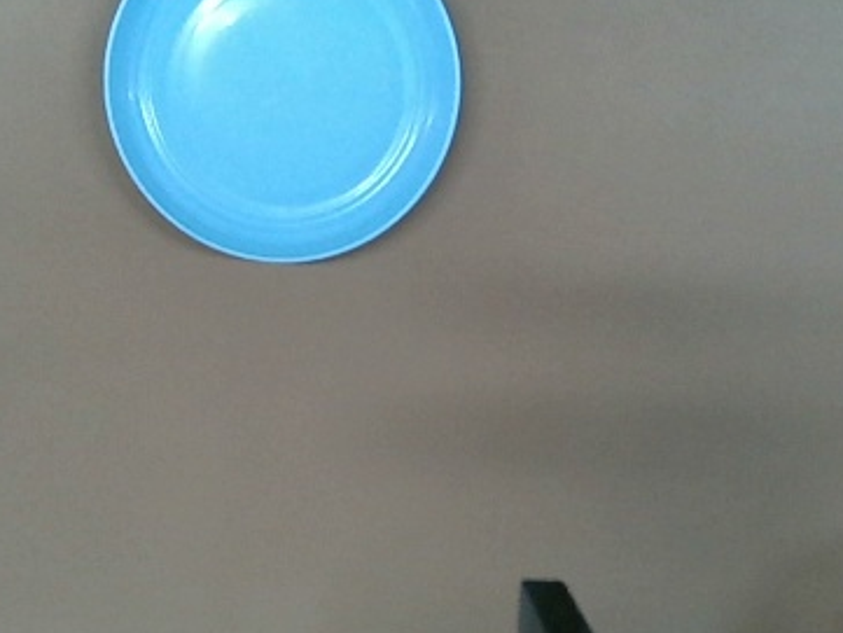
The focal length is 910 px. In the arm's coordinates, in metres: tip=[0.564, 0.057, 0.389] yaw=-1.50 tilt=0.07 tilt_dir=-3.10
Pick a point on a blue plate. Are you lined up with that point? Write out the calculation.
Blue plate: pixel (281, 45)
Going straight down, the gripper lands at: (297, 254)
Offset right in the image ≈ -0.008 m
Offset up in the image ≈ 0.120 m
Image right, in the arm's axes = (cos(yaw), sin(yaw)) = (cos(-1.50), sin(-1.50)) = (0.071, -0.997)
Image up, in the arm's axes = (-sin(yaw), cos(yaw)) = (0.997, 0.071)
Move = offset right × image right + offset up × image up = -0.008 × (0.071, -0.997) + 0.120 × (0.997, 0.071) = (0.119, 0.016) m
Goal = tip + move = (0.564, 0.057) + (0.119, 0.016) = (0.683, 0.073) m
Length of the move = √(0.119² + 0.016²) = 0.120 m
Lined up (within 0.02 m)? 0.120 ≥ 0.02, so no
